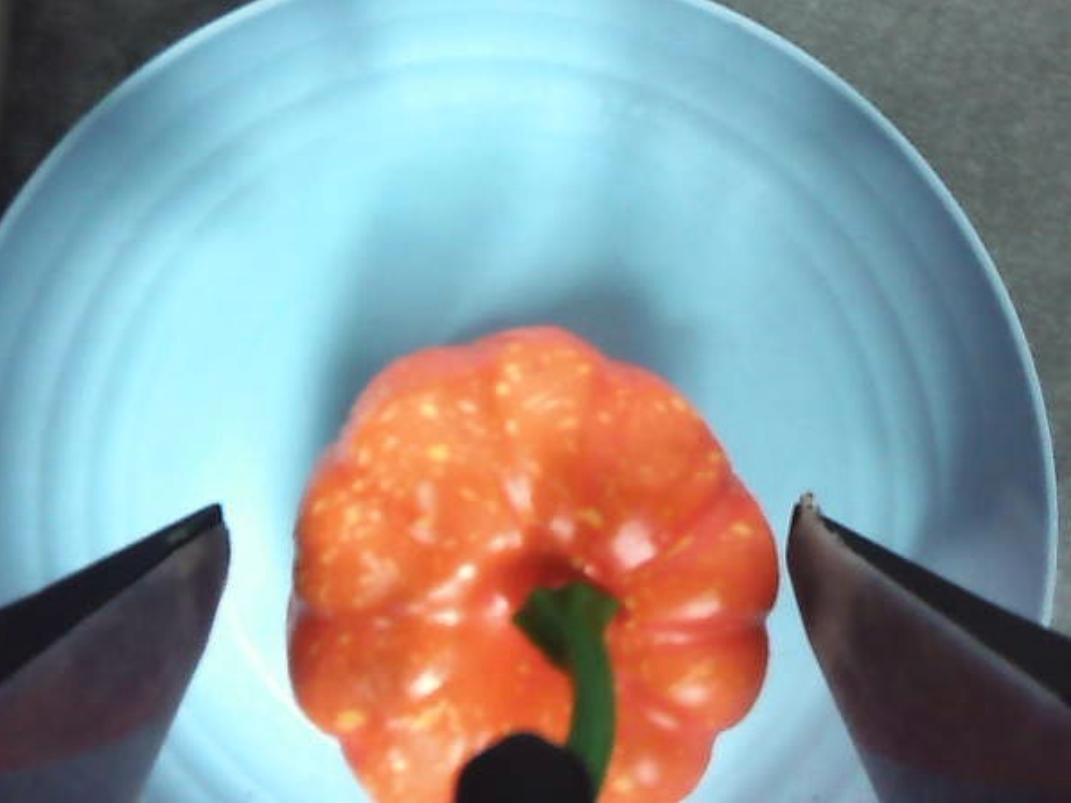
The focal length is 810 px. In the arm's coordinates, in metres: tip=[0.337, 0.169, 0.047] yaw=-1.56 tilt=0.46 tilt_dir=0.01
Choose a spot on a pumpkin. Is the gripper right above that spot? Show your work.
Pumpkin: pixel (541, 631)
Where the gripper would land: (509, 526)
Offset right in the image ≈ 0.004 m
Offset up in the image ≈ -0.010 m
Image right, in the arm's axes = (cos(yaw), sin(yaw)) = (cos(-1.56), sin(-1.56)) = (0.011, -1.000)
Image up, in the arm's axes = (-sin(yaw), cos(yaw)) = (1.000, 0.011)
Move = offset right × image right + offset up × image up = 0.004 × (0.011, -1.000) + (-0.010) × (1.000, 0.011) = (-0.010, -0.004) m
Goal = tip + move = (0.337, 0.169) + (-0.010, -0.004) = (0.327, 0.165) m
Distance to move = √((-0.010)² + (-0.004)²) = 0.011 m
Lined up (within 0.02 m)? 0.011 < 0.02, so yes
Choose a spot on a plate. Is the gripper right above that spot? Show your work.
Plate: pixel (157, 264)
Where the gripper would land: (509, 526)
Offset right in the image ≈ -0.070 m
Offset up in the image ≈ 0.048 m
Image right, in the arm's axes = (cos(yaw), sin(yaw)) = (cos(-1.56), sin(-1.56)) = (0.011, -1.000)
Image up, in the arm's axes = (-sin(yaw), cos(yaw)) = (1.000, 0.011)
Move = offset right × image right + offset up × image up = -0.070 × (0.011, -1.000) + 0.048 × (1.000, 0.011) = (0.047, 0.071) m
Goal = tip + move = (0.337, 0.169) + (0.047, 0.071) = (0.384, 0.240) m
Distance to move = √(0.047² + 0.071²) = 0.085 m
Lined up (within 0.02 m)? 0.085 ≥ 0.02, so no
